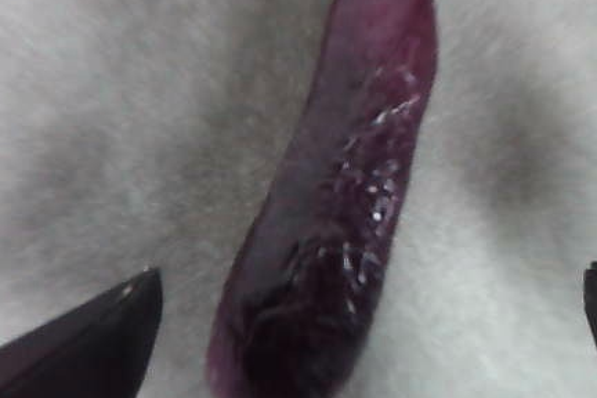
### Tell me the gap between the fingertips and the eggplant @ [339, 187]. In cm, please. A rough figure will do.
4

